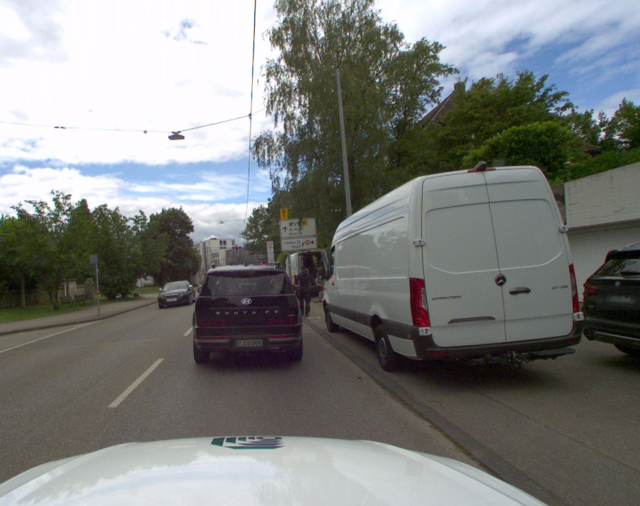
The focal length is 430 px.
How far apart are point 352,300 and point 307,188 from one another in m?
16.0

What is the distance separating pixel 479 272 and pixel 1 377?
7430mm

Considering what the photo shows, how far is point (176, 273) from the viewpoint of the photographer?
196 feet

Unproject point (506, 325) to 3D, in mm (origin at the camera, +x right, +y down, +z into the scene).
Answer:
(2092, 847, 5498)

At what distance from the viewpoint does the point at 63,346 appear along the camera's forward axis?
9.64 m

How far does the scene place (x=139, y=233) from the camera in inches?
1342

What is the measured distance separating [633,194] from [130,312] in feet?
67.1

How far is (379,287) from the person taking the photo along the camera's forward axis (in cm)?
660

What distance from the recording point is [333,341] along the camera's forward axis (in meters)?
9.47

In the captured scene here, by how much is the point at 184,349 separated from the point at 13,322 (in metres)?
12.8

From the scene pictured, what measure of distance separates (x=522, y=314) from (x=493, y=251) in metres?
0.79

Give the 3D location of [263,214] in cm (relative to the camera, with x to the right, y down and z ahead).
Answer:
(-891, -565, 6423)

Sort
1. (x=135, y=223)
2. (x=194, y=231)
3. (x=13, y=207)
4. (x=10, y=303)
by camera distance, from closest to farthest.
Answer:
(x=13, y=207)
(x=10, y=303)
(x=135, y=223)
(x=194, y=231)

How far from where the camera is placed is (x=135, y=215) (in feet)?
113

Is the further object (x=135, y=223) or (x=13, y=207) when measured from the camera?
(x=135, y=223)

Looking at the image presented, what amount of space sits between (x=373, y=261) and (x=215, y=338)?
2725 millimetres

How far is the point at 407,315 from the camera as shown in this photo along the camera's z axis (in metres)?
5.62

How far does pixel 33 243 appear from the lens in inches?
792

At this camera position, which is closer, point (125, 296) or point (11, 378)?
point (11, 378)

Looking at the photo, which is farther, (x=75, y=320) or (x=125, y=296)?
(x=125, y=296)

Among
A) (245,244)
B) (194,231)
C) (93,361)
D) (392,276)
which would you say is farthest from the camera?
(245,244)

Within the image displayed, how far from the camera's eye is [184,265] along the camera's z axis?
58352 mm

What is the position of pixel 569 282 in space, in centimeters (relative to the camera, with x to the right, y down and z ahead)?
(281, 36, 566)
